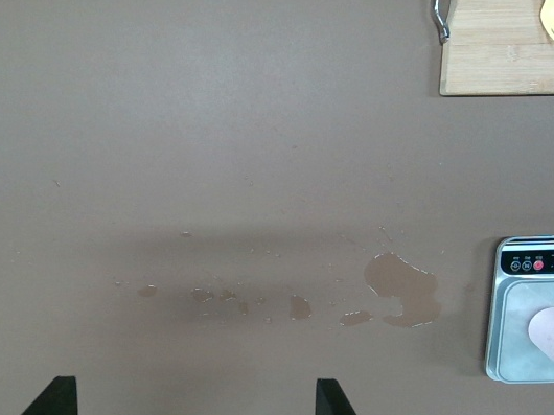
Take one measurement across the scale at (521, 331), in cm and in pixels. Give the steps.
Real size ≈ 19.6 cm
Edge pixels: (520, 237), (520, 383)
Apparent size = 383 - 237 = 146 px
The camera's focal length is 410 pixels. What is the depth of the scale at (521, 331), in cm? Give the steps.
Depth = focal length · real size / apparent size = 410 · 19.6 / 146 = 55.0 cm
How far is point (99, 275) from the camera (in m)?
0.550
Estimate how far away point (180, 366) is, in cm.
57.7
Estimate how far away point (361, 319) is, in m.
0.557
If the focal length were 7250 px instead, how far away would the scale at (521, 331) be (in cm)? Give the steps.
Depth = focal length · real size / apparent size = 7250 · 19.6 / 146 = 973.3 cm
